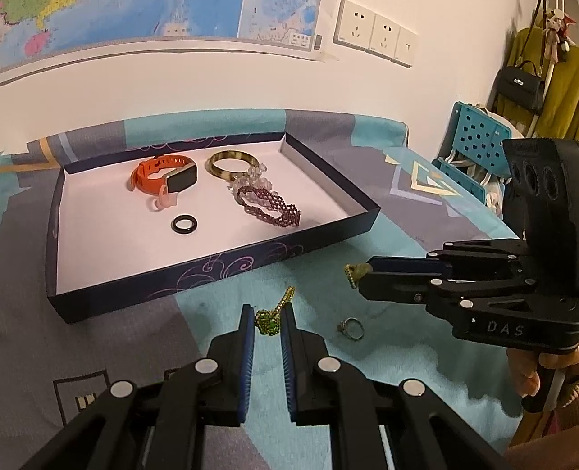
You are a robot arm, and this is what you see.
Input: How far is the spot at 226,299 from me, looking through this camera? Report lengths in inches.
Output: 7.6
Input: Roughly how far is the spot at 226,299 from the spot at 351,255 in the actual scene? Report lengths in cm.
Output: 12.6
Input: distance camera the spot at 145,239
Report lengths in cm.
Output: 21.3
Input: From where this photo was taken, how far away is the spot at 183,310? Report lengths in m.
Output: 0.177
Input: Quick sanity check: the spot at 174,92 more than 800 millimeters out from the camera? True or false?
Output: False.
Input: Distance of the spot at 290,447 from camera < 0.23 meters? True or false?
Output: True.
